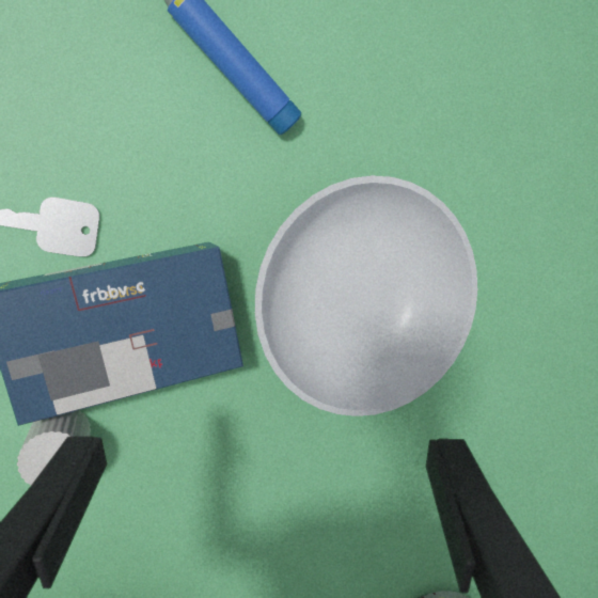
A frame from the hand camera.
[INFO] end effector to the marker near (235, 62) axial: 14.9 cm
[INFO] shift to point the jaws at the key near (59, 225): 9.8 cm left and 2.2 cm up
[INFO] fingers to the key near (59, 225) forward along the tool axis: 11.6 cm
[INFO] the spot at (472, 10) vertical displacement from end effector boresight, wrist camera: 10.8 cm up
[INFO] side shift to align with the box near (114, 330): 6.9 cm left
